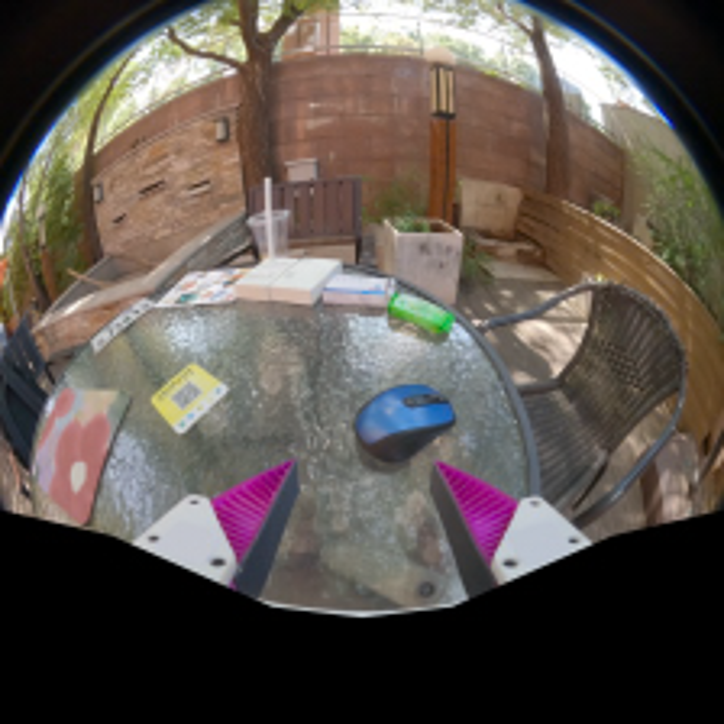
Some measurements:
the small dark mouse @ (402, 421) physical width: 5.5 centimeters
